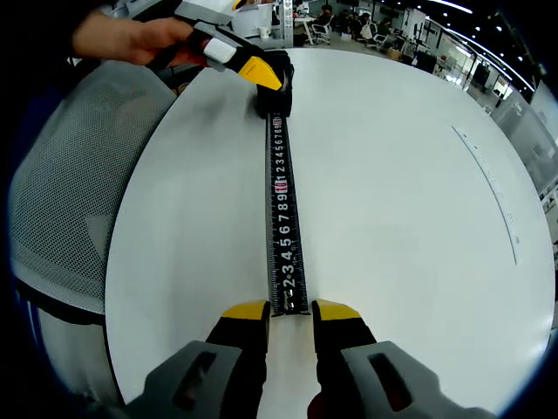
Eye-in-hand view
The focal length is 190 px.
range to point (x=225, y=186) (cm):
17.8
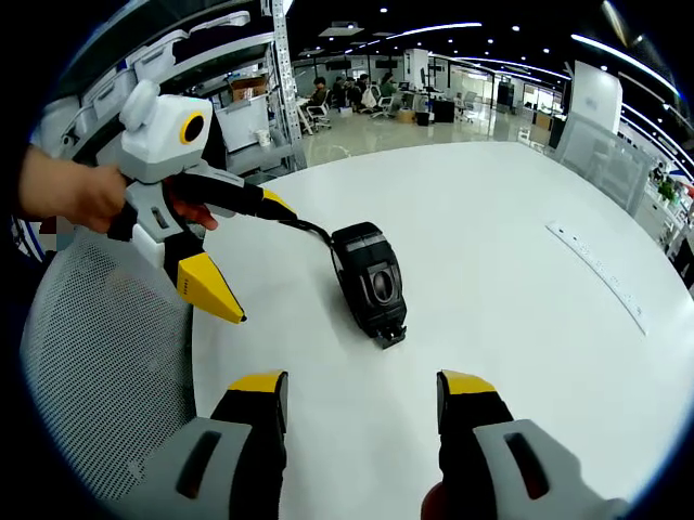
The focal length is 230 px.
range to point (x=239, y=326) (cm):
23.3
